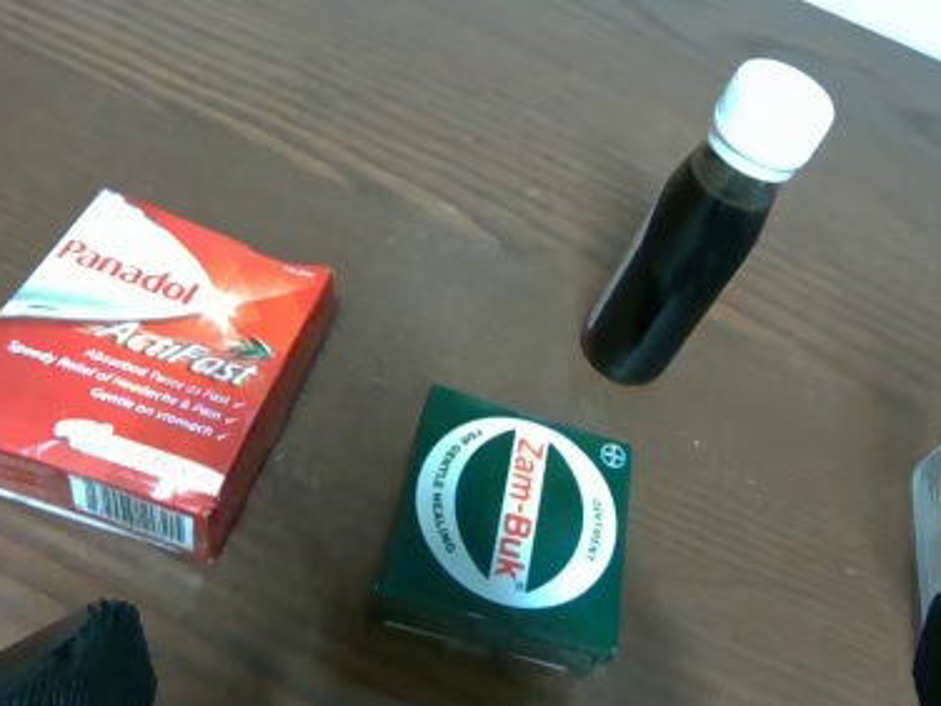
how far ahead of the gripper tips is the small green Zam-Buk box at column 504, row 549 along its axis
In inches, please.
roughly 3.7 in
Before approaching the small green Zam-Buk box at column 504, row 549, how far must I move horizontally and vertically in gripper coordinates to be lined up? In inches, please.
left: 0.1 in, down: 2.6 in
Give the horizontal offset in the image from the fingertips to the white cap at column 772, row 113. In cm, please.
right: 7.0 cm
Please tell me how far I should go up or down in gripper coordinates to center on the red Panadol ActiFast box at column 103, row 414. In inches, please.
down: 1.1 in
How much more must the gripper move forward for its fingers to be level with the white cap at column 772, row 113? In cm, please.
roughly 15.3 cm
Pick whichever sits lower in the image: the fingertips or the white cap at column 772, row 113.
the fingertips
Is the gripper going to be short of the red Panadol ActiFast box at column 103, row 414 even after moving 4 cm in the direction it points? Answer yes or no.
yes
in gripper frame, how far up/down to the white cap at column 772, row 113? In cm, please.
up: 3.4 cm
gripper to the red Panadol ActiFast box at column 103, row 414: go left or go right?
left
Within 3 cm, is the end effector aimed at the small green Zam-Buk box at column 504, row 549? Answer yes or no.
no
